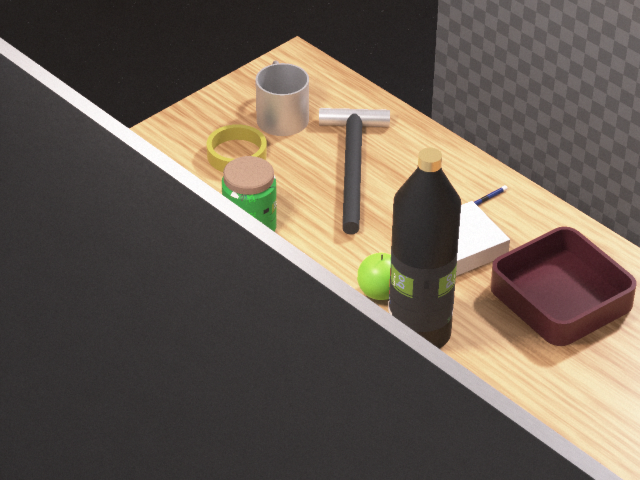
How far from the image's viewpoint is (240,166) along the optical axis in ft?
8.51

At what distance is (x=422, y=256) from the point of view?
7.719 feet

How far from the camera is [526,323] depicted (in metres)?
2.51

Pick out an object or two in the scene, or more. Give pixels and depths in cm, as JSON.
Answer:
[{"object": "bottle", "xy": [425, 250], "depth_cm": 234.5}]

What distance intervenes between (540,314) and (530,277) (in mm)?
116

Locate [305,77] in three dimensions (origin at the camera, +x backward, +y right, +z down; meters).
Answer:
(-2.812, -0.022, -0.251)

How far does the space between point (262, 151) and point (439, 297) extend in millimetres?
473

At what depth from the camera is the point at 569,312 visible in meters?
2.53

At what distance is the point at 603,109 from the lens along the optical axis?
309.5 cm

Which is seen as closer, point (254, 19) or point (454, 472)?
point (454, 472)

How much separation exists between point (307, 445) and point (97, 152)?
0.44m

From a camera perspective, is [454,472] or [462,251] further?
[462,251]

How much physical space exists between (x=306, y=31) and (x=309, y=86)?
1.56 m

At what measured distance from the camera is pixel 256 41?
4421mm

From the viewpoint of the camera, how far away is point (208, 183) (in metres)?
2.73

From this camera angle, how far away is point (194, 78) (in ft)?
14.13

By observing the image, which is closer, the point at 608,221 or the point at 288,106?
the point at 288,106

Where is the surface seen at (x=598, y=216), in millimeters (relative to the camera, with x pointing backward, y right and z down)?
(-3236, 496, -42)
